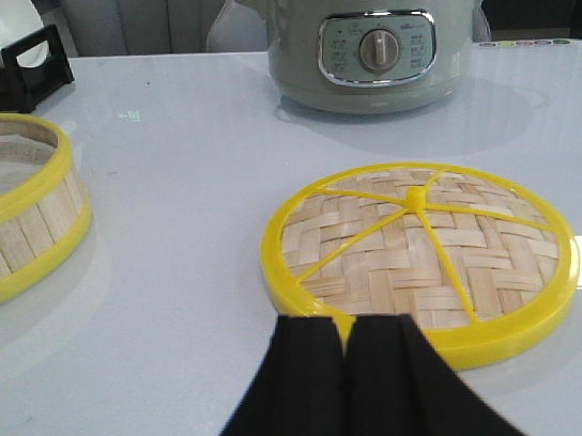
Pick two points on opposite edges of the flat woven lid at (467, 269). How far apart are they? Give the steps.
True size ≈ 21.6 cm
Edge pixels: (274, 216), (572, 299)
Apparent size = √((572 − 274)² + (299 − 216)²) = 309 px
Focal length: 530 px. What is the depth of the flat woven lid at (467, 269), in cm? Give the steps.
Distance = focal length × true size / apparent size = 530 × 21.6 / 309 = 37.0 cm
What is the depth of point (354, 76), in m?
0.555
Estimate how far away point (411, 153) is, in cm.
53.9
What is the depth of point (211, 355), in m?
0.323
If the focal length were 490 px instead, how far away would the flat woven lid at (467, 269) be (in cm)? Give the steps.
Distance = focal length × true size / apparent size = 490 × 21.6 / 309 = 34.3 cm
